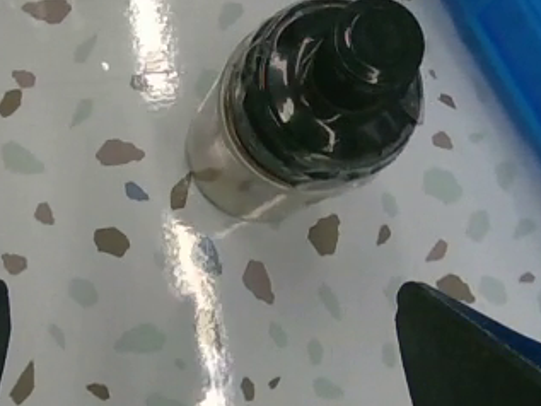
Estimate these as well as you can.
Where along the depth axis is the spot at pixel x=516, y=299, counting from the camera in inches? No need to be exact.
13in
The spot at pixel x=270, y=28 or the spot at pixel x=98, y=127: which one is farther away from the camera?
The spot at pixel x=98, y=127
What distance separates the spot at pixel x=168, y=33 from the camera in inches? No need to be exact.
12in
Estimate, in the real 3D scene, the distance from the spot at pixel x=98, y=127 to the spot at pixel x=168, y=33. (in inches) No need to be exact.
2in
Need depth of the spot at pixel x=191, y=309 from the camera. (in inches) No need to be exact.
12in
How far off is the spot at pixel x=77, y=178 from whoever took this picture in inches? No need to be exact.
11in
